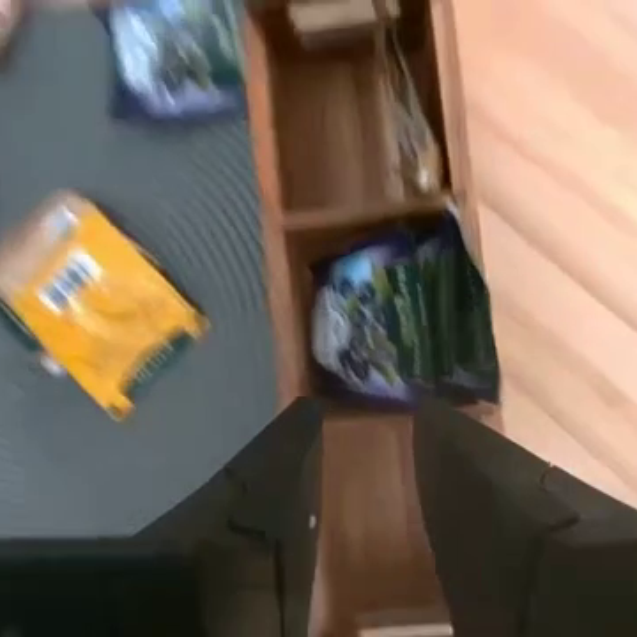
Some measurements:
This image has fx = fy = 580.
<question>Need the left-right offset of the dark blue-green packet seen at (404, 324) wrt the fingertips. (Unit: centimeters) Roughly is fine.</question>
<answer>right: 2</answer>
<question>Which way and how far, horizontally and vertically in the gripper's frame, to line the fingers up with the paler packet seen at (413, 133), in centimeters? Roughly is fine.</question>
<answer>right: 3 and up: 5</answer>
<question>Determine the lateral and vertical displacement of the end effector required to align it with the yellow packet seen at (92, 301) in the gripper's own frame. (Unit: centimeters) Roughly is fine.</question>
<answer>left: 11 and down: 3</answer>
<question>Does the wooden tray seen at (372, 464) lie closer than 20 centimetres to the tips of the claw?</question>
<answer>yes</answer>
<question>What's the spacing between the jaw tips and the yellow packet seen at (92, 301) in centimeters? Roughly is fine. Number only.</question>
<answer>19</answer>
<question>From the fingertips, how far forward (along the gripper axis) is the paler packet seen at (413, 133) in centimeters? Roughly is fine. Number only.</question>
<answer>14</answer>
